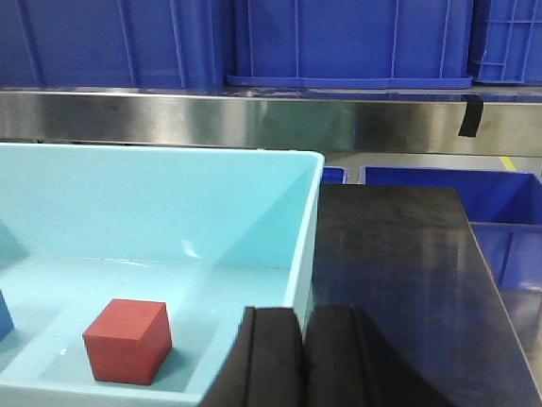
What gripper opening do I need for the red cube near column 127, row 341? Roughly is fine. 54 mm
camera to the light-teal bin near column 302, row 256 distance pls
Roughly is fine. 233 mm
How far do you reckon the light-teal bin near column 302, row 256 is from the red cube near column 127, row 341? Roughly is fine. 105 mm
